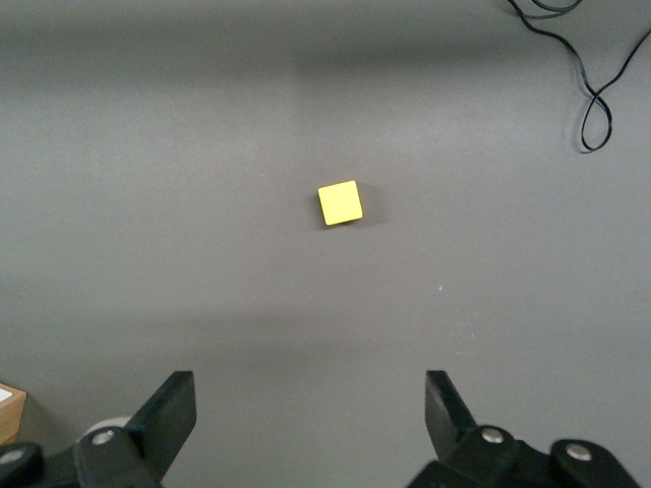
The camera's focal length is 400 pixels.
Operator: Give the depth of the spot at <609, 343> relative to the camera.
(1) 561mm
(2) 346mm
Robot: 1
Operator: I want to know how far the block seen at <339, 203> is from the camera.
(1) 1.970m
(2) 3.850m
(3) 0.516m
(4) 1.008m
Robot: 3
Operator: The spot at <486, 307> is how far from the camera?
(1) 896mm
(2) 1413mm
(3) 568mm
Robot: 3
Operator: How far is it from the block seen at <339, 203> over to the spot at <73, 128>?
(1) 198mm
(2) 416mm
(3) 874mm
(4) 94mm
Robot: 2
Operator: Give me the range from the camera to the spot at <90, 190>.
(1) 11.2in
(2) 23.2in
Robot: 2
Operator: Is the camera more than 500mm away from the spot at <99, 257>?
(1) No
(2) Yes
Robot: 2
